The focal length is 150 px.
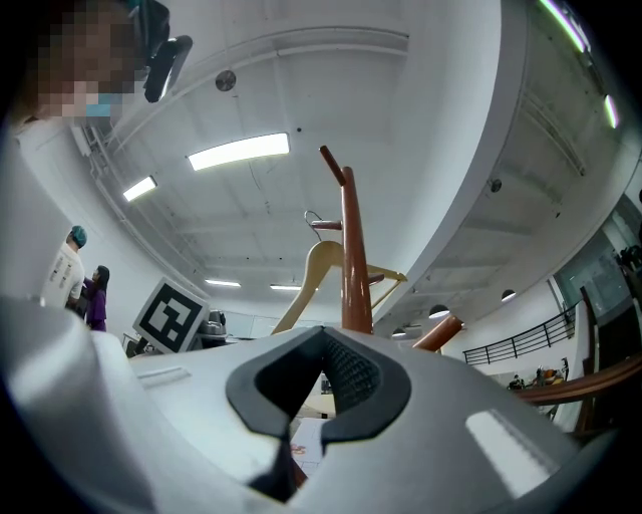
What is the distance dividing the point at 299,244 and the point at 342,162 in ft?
7.101

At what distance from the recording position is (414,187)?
4.654 feet

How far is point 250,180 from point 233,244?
7.009 feet

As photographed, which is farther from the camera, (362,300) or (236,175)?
(236,175)

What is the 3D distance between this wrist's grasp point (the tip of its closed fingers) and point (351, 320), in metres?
0.047

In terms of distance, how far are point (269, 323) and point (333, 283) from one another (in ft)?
7.364

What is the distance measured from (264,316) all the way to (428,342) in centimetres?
488.2

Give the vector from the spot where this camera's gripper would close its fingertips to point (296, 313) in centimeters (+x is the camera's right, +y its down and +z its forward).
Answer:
(-3.5, 3.3, 10.0)

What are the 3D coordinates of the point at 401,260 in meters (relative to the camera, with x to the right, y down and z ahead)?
(0.927, 0.080, 1.729)

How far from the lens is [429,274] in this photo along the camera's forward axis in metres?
3.589

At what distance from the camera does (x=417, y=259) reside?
1341 millimetres

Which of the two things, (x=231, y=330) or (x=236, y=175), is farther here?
(x=231, y=330)

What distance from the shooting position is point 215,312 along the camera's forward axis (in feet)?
0.531

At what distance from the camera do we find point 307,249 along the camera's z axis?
377.2 cm

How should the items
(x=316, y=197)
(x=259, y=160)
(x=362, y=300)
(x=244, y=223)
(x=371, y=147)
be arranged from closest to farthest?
(x=362, y=300) < (x=371, y=147) < (x=259, y=160) < (x=316, y=197) < (x=244, y=223)

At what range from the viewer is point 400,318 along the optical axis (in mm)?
4972

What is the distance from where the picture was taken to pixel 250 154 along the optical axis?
3.931 ft

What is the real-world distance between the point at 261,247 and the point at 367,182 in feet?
9.893

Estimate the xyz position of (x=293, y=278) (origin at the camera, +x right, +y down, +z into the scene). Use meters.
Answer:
(-0.958, 0.733, 4.397)

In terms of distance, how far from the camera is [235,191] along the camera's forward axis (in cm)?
252.7

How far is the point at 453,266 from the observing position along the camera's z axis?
3.327 m

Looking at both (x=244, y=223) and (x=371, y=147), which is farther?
(x=244, y=223)

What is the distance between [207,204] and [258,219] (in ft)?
4.100

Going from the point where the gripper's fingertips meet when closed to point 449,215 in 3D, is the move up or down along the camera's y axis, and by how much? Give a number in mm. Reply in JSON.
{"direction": "up", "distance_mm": 335}

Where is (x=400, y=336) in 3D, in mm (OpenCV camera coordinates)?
(2793, 3087, 4882)

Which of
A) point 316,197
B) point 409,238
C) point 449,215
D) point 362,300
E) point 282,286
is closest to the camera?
point 362,300

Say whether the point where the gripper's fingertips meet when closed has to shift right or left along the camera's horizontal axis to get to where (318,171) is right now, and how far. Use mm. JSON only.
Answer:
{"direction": "left", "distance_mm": 107}
